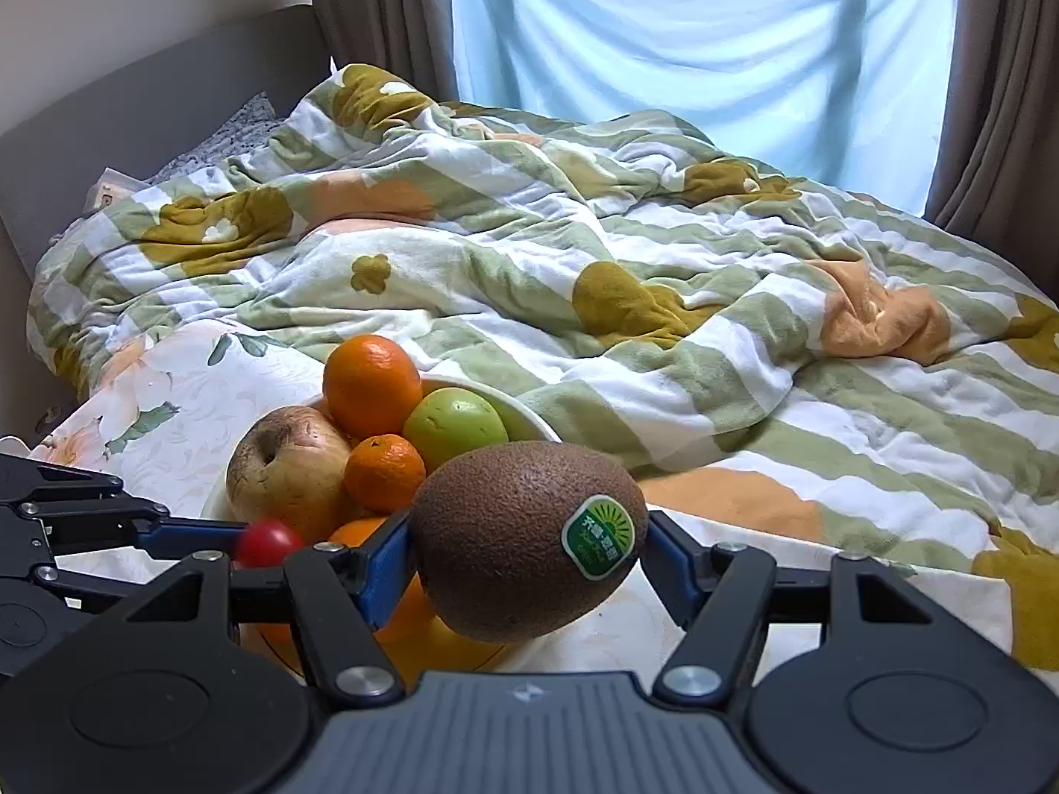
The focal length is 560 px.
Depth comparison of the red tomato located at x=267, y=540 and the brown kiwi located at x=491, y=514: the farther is the red tomato.
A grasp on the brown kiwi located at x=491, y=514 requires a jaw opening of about 5.4cm.
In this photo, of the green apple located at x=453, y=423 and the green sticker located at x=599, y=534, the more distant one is the green apple.
